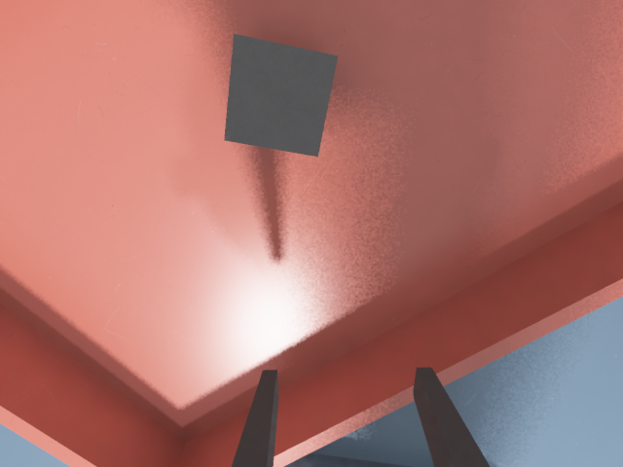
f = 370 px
Input: Determine whether the block located at x=277, y=95 or the tray located at x=283, y=249 is closer to the camera. Tell me briefly.
Output: The block.
Input: the camera and the spot at x=219, y=269 more than 5 cm apart? True or false?
Output: True
Input: How far would I have to move to get from the spot at x=297, y=320 to the tray located at x=283, y=249 in a straight line? In centimeters, please. Tell me briefly.
Output: About 3.1 cm apart.
Input: Depth reading at the spot at x=57, y=346? In centimeters, please. Tell me briefly.
Output: That's 14.2 cm.
Input: Looking at this photo, what's the depth of the spot at x=453, y=276? In centimeters, please. Tell me briefly.
Output: Depth: 13.9 cm.
